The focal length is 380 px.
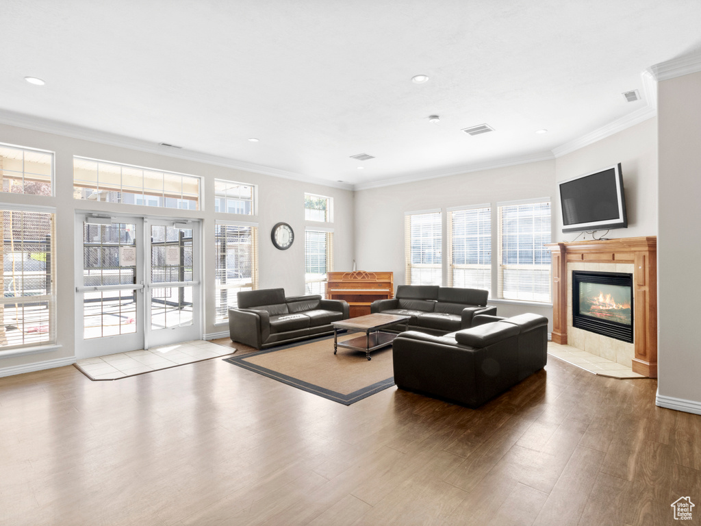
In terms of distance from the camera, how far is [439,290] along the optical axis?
6875 mm

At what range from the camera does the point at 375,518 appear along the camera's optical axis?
6.50 feet

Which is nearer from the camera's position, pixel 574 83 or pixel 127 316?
pixel 574 83

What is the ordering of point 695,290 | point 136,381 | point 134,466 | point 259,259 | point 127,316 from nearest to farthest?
point 134,466, point 695,290, point 136,381, point 127,316, point 259,259

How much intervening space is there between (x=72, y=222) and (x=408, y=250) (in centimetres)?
569

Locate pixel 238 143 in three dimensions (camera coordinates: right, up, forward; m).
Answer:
(-1.64, 1.75, 5.57)

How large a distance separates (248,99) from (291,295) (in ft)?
13.9

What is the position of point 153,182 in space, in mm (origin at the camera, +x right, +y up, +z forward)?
(-2991, 1223, 5773)

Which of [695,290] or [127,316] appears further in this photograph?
[127,316]

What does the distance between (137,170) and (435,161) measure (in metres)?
4.78

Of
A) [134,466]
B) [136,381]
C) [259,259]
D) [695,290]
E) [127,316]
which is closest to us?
[134,466]

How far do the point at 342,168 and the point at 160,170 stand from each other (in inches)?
121

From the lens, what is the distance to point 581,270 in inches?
214

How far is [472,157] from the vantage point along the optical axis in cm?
645

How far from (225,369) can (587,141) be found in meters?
5.78

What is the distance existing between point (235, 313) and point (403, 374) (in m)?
3.28

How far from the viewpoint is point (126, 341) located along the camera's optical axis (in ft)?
18.2

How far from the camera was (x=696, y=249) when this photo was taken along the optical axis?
128 inches

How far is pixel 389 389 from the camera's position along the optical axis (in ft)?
12.9

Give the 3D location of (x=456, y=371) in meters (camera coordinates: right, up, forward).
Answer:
(0.95, -0.98, 3.42)

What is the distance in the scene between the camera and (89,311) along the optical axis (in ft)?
17.0

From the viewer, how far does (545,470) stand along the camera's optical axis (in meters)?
2.42

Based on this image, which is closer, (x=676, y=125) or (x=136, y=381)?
(x=676, y=125)
